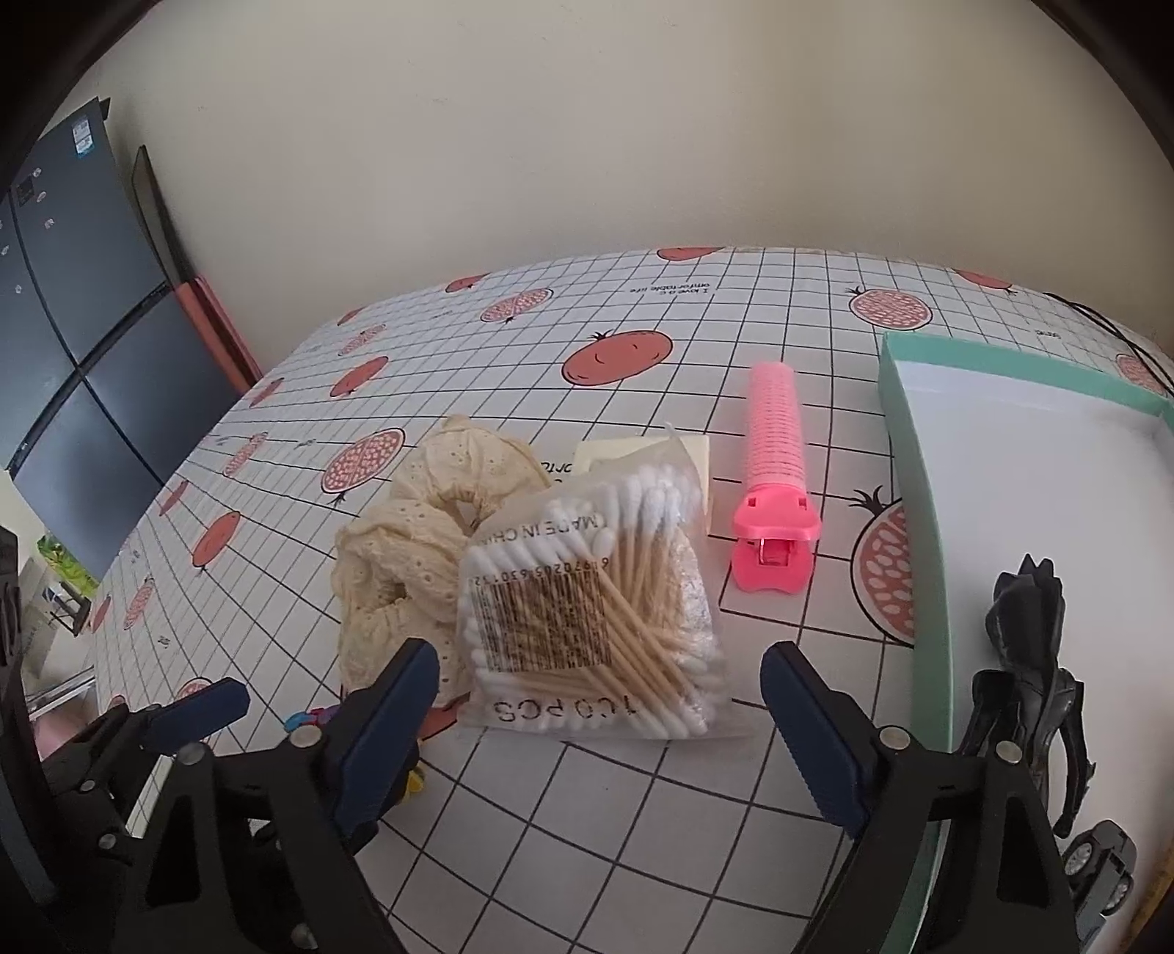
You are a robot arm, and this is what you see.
Tell me if the swab bag seen at x=588, y=595 would slide into a 2 inches opening without touching the sides. Write 1 for yes and 0 for no. 0
What distance is there between the swab bag seen at x=588, y=595 and the scrunchie seen at x=412, y=544 in inches? Answer in a sentence. A string stretched from the swab bag seen at x=588, y=595 to the scrunchie seen at x=412, y=544 would measure 2.4 inches.
Estimate how far from the lens the box seen at x=925, y=514 is. (in inches) Answer in a sentence. The z-distance from the camera to the box seen at x=925, y=514 is 4.4 inches.
